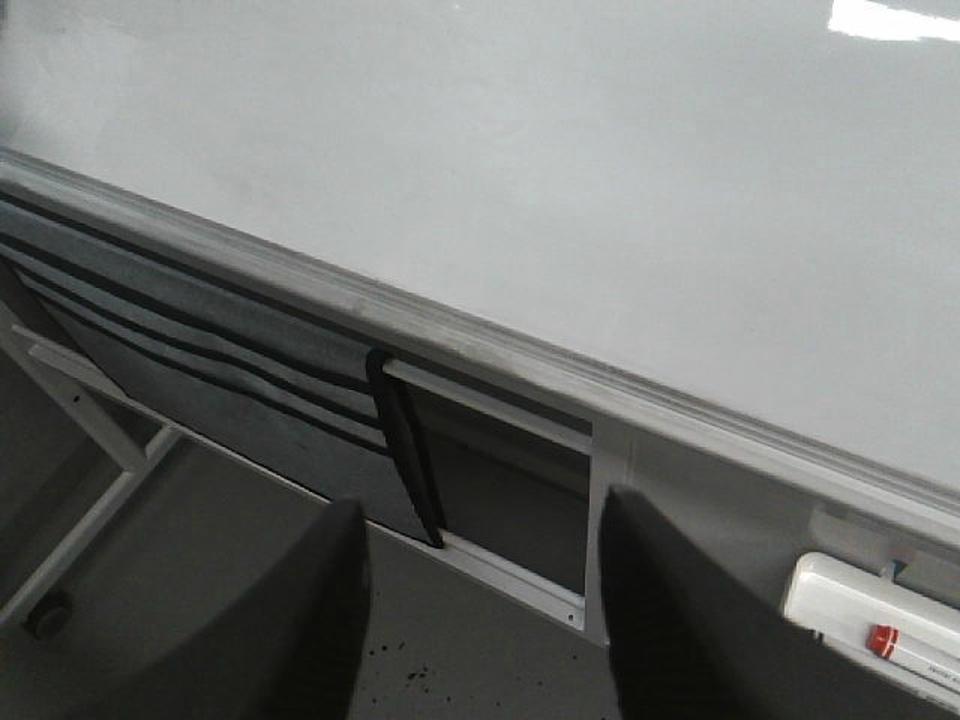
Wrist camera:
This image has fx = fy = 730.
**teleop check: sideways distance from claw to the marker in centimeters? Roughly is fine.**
20 cm right or so.

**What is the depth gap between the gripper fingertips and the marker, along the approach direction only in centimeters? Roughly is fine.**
Around 17 cm forward.

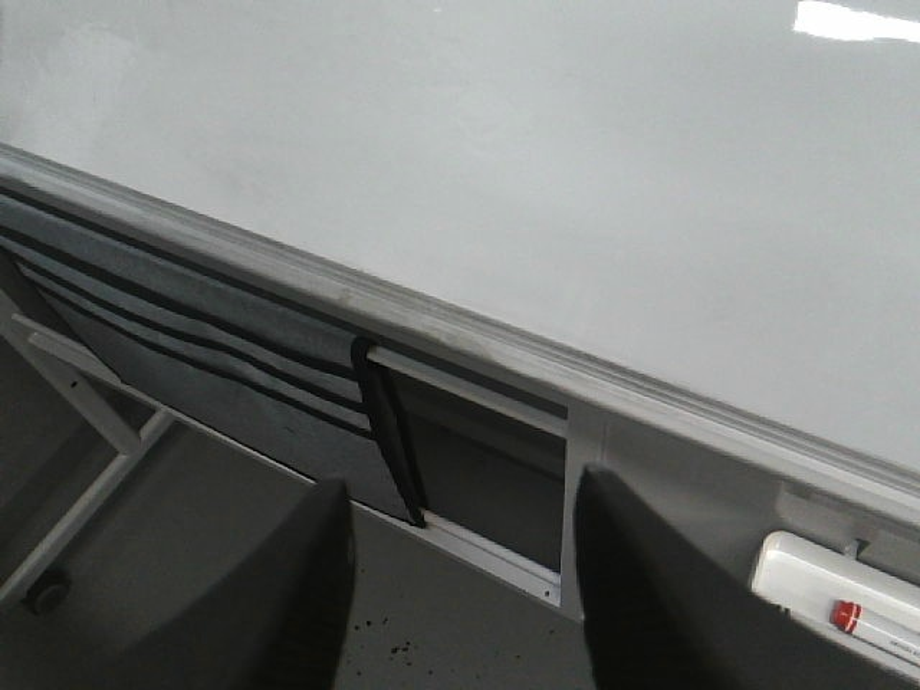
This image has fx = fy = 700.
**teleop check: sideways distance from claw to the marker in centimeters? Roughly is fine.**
20 cm right or so.

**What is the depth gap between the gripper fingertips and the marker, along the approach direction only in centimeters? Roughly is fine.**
Around 17 cm forward.

